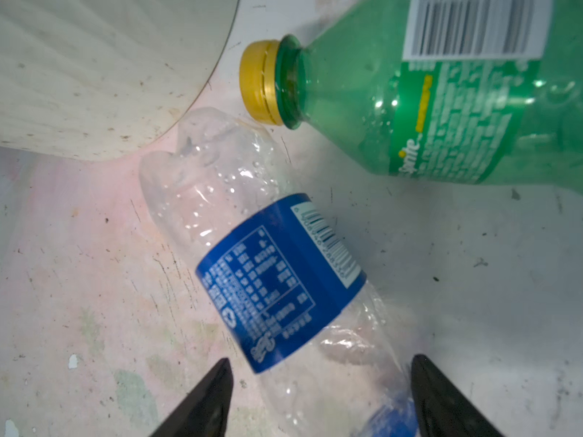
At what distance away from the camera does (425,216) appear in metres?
0.113

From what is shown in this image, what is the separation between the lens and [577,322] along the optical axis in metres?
0.090

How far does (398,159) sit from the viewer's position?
0.079 meters

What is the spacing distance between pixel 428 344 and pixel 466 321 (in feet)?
0.067

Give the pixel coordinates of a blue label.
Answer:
(266, 256)

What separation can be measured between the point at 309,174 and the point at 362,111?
0.195 feet

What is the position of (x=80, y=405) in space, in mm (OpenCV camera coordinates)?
(-158, 132, 200)

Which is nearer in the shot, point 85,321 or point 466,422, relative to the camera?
point 466,422

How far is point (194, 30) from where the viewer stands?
0.137m

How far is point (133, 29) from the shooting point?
118 mm

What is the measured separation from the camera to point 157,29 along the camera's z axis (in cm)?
12.5

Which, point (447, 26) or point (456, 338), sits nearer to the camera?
point (447, 26)

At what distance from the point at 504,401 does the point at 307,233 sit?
0.118 metres

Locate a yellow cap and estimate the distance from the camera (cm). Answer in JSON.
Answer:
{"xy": [259, 82], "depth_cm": 9.9}

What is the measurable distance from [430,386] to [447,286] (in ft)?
0.181

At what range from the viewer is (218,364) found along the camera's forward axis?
9.3cm

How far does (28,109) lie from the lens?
12.3cm

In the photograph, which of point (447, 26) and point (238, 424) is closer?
point (447, 26)

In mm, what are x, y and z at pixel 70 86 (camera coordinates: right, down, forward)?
(-93, -53, 120)
